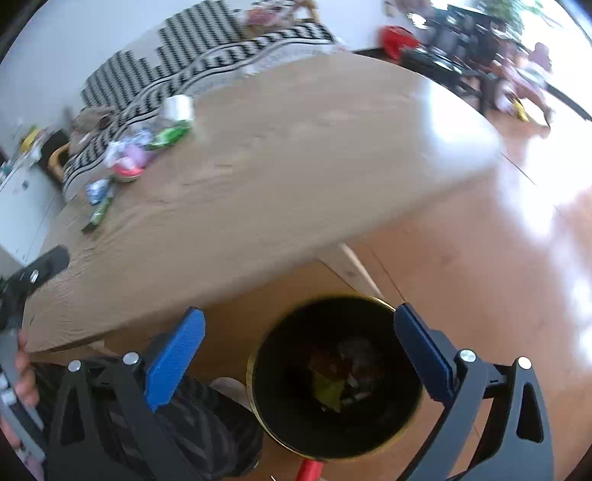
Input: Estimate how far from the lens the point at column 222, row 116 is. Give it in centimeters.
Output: roughly 34.2 cm
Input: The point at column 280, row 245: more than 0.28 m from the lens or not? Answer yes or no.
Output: no
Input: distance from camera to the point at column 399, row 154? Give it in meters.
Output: roughly 0.182 m
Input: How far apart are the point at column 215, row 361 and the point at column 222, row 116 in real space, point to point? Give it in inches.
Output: roughly 25.5 in
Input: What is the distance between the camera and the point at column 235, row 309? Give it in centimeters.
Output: roughly 67.9 cm
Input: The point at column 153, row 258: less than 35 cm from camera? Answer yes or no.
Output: yes
